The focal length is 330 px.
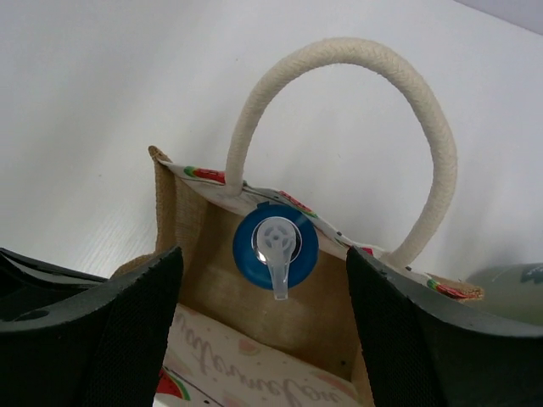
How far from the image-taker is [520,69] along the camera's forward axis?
397mm

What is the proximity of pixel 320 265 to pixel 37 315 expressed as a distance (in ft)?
0.95

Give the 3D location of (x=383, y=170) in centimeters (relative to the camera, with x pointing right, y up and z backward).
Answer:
(12.4, 4.0, -37.0)

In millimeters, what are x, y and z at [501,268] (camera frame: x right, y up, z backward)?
(224, -60, -319)

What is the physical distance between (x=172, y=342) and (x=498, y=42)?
0.49m

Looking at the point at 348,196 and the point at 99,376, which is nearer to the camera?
the point at 99,376

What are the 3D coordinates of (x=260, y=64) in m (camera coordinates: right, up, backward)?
(-0.013, 0.171, -0.398)

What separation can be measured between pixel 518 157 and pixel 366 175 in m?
0.18

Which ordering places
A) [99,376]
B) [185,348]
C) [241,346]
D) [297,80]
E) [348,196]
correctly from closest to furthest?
[99,376], [185,348], [241,346], [348,196], [297,80]

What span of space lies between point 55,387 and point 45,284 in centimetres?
10.3

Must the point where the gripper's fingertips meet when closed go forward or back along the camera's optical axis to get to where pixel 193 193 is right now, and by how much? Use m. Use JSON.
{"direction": "forward", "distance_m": 0.126}

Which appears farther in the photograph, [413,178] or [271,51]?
[271,51]

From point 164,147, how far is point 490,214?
0.37 m

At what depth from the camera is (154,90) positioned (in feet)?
1.28

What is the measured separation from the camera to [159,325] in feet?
0.39

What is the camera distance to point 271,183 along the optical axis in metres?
0.37

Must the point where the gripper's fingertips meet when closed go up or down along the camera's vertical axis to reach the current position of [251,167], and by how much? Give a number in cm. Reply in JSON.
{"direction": "up", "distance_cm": 6.3}

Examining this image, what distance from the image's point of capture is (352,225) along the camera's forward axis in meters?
0.36

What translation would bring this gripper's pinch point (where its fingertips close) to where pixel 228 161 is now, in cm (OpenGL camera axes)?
(-2.0, 4.5, -3.4)

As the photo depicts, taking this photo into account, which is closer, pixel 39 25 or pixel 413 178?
pixel 413 178

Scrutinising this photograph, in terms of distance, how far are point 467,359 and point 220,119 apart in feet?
1.18

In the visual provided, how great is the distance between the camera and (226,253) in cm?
34.7

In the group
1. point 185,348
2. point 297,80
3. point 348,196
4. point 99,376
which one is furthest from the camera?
point 297,80

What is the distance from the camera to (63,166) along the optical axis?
0.37 meters

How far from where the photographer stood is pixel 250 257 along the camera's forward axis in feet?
0.68

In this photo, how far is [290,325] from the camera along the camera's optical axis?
0.33 metres

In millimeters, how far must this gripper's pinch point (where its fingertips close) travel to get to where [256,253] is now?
46
